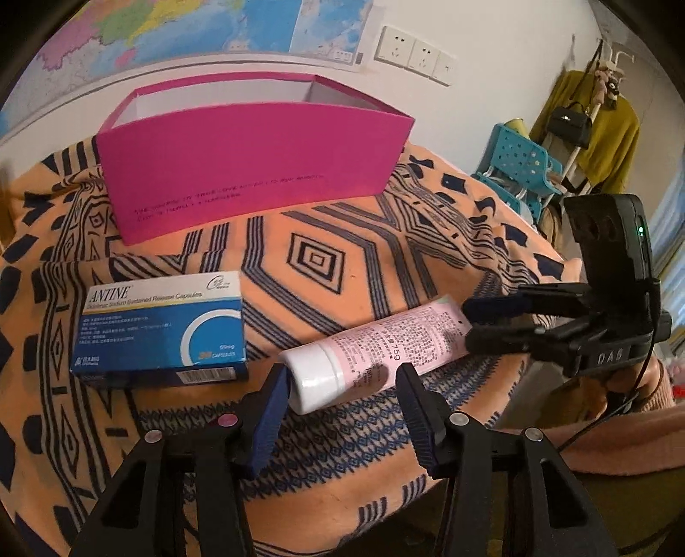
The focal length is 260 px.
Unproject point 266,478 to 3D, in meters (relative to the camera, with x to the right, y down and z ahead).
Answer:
(-0.038, 0.085, 0.103)

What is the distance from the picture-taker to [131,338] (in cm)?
10.2

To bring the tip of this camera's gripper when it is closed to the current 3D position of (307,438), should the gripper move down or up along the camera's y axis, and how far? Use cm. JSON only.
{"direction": "down", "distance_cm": 3.5}

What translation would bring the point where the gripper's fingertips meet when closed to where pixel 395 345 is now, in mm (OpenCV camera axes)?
(28, -11, 10)

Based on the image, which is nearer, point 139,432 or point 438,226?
point 139,432

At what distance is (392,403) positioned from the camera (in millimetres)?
141

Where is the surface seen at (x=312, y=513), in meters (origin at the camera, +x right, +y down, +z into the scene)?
(-0.015, 0.098, 0.093)

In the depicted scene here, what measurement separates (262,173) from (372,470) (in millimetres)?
227

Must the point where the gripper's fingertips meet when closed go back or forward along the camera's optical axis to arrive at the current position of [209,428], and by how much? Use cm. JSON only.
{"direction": "back", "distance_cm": 6.5}

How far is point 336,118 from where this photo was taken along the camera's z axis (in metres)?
0.186

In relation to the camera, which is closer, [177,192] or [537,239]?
[177,192]

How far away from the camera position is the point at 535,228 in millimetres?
786

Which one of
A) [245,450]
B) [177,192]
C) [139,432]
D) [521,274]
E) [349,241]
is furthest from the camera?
[521,274]

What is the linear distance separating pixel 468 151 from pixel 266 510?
0.970m

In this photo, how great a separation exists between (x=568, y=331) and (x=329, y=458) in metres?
0.150

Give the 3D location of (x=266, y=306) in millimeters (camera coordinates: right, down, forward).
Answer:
(-51, 3, 166)

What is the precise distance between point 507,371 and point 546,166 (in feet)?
2.675

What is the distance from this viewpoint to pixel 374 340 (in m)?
0.137

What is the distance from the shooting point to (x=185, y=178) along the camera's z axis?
15.9 cm

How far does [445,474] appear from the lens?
0.060 metres

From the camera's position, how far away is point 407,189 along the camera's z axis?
1.083 feet

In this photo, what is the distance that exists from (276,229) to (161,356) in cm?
14.7

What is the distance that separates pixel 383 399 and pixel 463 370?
0.067 m

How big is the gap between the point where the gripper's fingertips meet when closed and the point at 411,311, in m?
0.066

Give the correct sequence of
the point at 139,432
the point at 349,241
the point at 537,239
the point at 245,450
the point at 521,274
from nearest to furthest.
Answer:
the point at 245,450 < the point at 139,432 < the point at 349,241 < the point at 521,274 < the point at 537,239

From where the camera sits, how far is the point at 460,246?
0.270 metres

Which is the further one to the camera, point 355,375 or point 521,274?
point 521,274
